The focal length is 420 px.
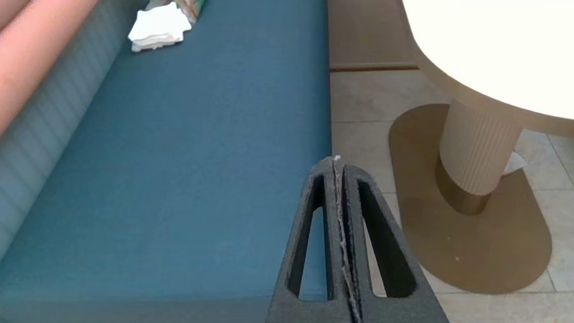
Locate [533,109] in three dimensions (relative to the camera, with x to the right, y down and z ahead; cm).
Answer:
(20.9, -4.4, 35.5)

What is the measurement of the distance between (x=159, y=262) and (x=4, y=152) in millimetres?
302

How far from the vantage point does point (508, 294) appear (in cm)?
101.4

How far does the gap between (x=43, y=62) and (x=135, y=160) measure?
0.679 feet

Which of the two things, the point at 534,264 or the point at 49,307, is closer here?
the point at 49,307

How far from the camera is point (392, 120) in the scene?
1.471m

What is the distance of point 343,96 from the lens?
158.5 centimetres

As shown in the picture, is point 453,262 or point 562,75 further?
point 453,262

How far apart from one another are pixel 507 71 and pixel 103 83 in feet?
2.708

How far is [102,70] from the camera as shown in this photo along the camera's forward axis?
96.2 centimetres

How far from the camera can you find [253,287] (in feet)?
1.858

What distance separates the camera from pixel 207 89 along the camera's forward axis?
890 mm

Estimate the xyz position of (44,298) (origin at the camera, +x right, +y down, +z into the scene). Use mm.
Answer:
(-338, 191, 577)

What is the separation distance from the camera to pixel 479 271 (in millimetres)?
1053

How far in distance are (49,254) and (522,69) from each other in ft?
2.161

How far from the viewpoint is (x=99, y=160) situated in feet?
2.517

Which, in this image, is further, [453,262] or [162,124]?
[453,262]
